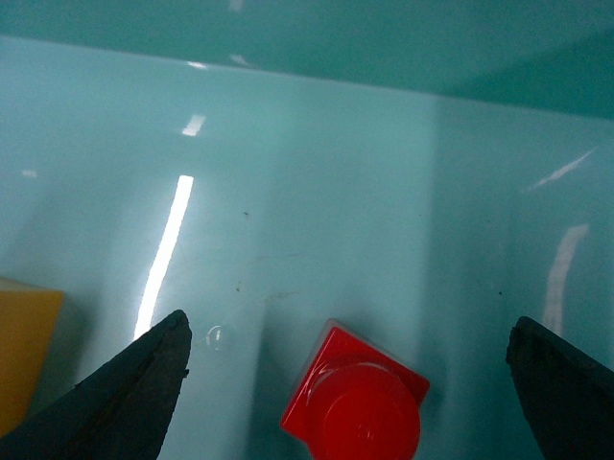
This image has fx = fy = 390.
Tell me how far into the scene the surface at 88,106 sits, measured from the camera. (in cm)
About 15.7 cm
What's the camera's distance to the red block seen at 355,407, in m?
About 0.086 m
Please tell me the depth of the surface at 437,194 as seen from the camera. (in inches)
About 5.9 in
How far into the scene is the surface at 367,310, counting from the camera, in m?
About 0.143 m
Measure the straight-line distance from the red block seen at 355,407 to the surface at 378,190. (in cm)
About 8.7 cm
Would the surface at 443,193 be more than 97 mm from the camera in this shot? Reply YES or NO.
YES
